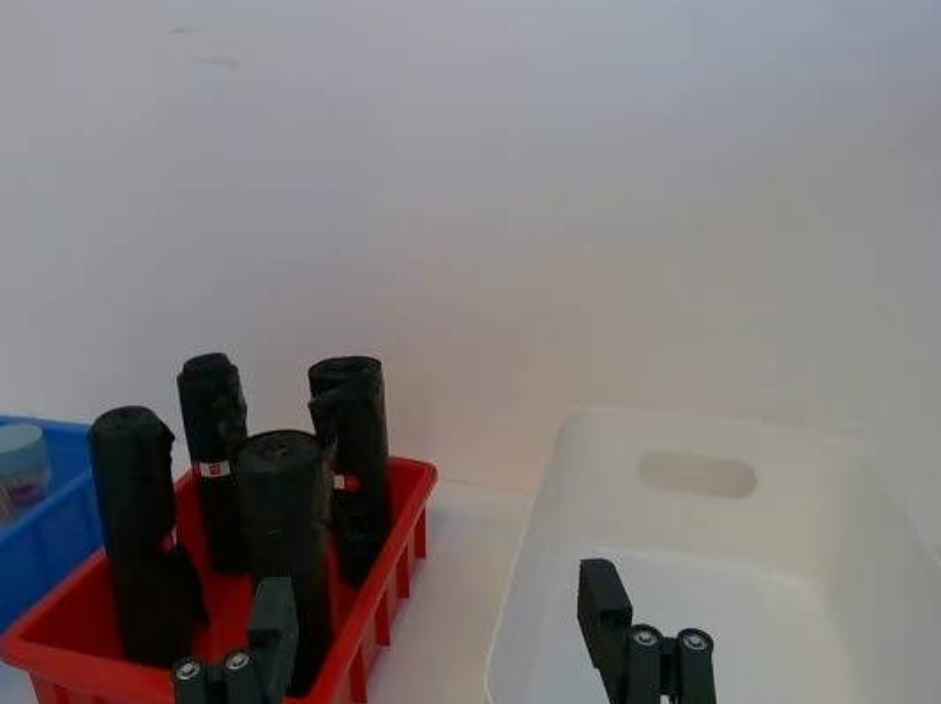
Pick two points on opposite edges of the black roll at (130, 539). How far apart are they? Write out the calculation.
Real size ≈ 3.7 cm
Edge pixels: (105, 544), (174, 531)
Apparent size = √((174 − 105)² + (544 − 531)²) = 70 px
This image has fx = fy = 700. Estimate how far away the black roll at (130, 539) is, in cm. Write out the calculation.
Distance from the camera = focal length × real size / apparent size = 700 × 3.7 / 70 = 37.0 cm
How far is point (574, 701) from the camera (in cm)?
39.5
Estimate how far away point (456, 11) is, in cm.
48.6
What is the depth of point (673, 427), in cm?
48.1
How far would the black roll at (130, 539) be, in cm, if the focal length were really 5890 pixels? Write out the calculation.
Distance from the camera = focal length × real size / apparent size = 5890 × 3.7 / 70 = 311.3 cm
